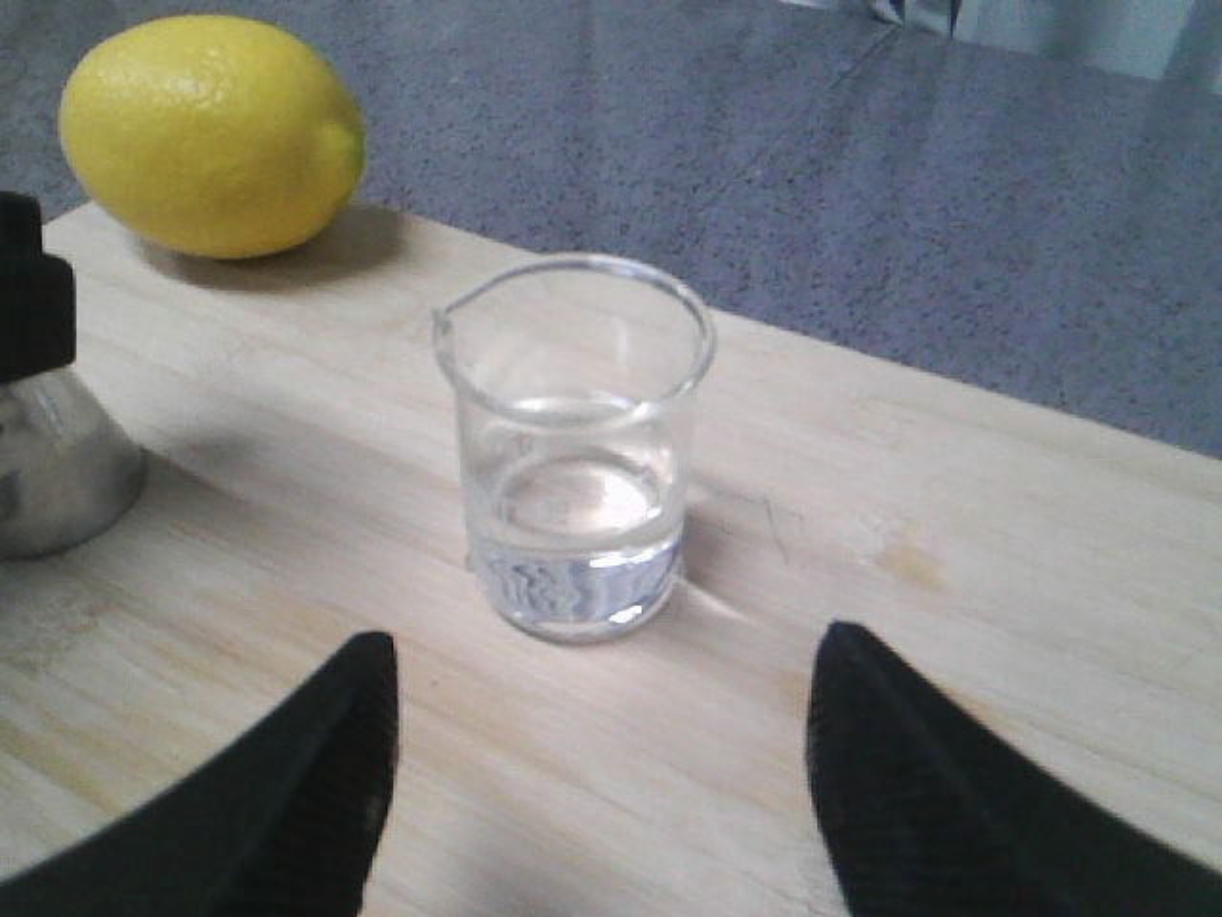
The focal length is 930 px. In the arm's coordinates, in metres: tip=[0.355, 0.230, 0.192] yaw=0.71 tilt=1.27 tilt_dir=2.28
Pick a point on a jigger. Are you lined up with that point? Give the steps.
Jigger: at (69, 467)
Going straight down, the gripper lands at: (623, 903)
Gap right in the picture ≈ -0.116 m
Gap up in the picture ≈ 0.083 m
Picture right, in the arm's axes = (cos(yaw), sin(yaw)) = (cos(0.71), sin(0.71)) = (0.758, 0.652)
Picture up, in the arm's axes = (-sin(yaw), cos(yaw)) = (-0.652, 0.758)
Move = gap right × picture right + gap up × picture up = -0.116 × (0.758, 0.652) + 0.083 × (-0.652, 0.758) = (-0.142, -0.013) m
Target = tip + move = (0.355, 0.230) + (-0.142, -0.013) = (0.213, 0.217) m
Length of the move = √((-0.142)² + (-0.013)²) = 0.143 m
Lined up (within 0.02 m)? 0.143 ≥ 0.02, so no
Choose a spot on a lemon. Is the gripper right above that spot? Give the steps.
Lemon: at (210, 128)
Going straight down, the gripper lands at: (623, 903)
Gap right in the picture ≈ -0.103 m
Gap up in the picture ≈ 0.170 m
Picture right, in the arm's axes = (cos(yaw), sin(yaw)) = (cos(0.71), sin(0.71)) = (0.758, 0.652)
Picture up, in the arm's axes = (-sin(yaw), cos(yaw)) = (-0.652, 0.758)
Move = gap right × picture right + gap up × picture up = -0.103 × (0.758, 0.652) + 0.170 × (-0.652, 0.758) = (-0.189, 0.062) m
Target = tip + move = (0.355, 0.230) + (-0.189, 0.062) = (0.166, 0.292) m
Length of the move = √((-0.189)² + 0.062²) = 0.199 m
Lined up (within 0.02 m)? 0.199 ≥ 0.02, so no
